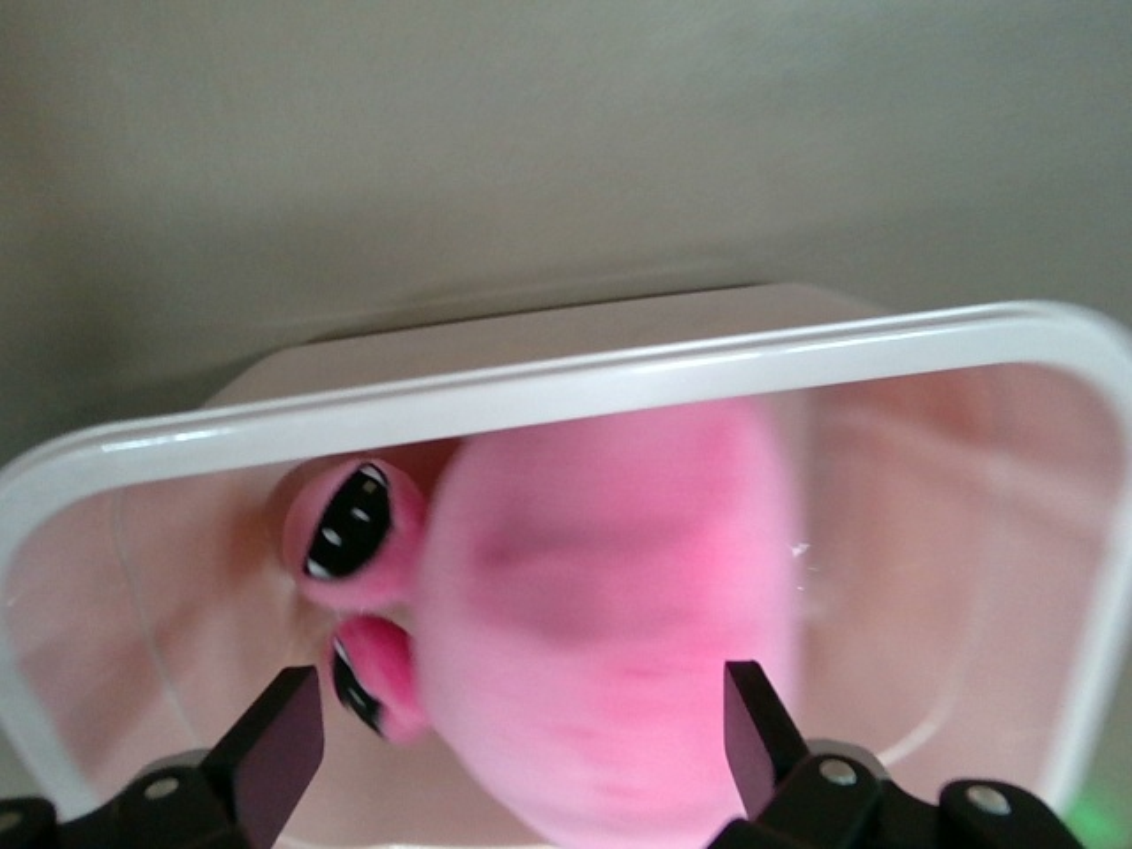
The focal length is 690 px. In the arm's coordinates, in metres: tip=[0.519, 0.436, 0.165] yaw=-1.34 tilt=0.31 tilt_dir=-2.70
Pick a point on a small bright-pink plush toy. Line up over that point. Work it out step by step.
Small bright-pink plush toy: pixel (619, 600)
Spot straight below the gripper: (522, 572)
Error right in the image ~ 0.028 m
Error up in the image ~ -0.008 m
Image right, in the arm's axes = (cos(yaw), sin(yaw)) = (cos(-1.34), sin(-1.34)) = (0.229, -0.973)
Image up, in the arm's axes = (-sin(yaw), cos(yaw)) = (0.973, 0.229)
Move = error right * image right + error up * image up = 0.028 * (0.229, -0.973) + (-0.008) * (0.973, 0.229) = (-0.001, -0.029) m
New position = tip + move = (0.519, 0.436) + (-0.001, -0.029) = (0.518, 0.407) m
Length of the move = sqrt((-0.001)**2 + (-0.029)**2) = 0.029 m
Lined up before the move (within 0.02 m)? 0.029 >= 0.02, so no
